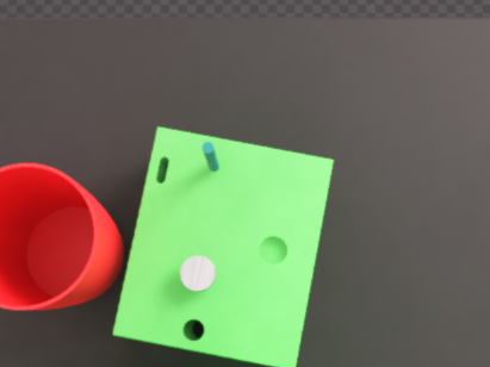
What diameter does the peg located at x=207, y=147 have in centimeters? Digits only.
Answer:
0.6
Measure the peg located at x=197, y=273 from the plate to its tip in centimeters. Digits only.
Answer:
1.1
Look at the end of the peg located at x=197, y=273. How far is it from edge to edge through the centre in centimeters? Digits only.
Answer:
1.9
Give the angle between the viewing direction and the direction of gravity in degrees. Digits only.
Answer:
10
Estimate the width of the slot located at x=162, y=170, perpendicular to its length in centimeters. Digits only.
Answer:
0.5
